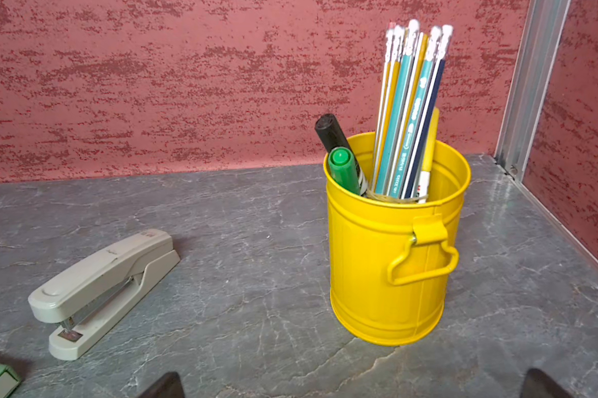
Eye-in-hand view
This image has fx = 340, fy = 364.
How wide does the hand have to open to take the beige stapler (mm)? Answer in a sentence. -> I'd put it at 50 mm.
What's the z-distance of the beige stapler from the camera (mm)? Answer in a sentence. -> I'd say 244 mm.
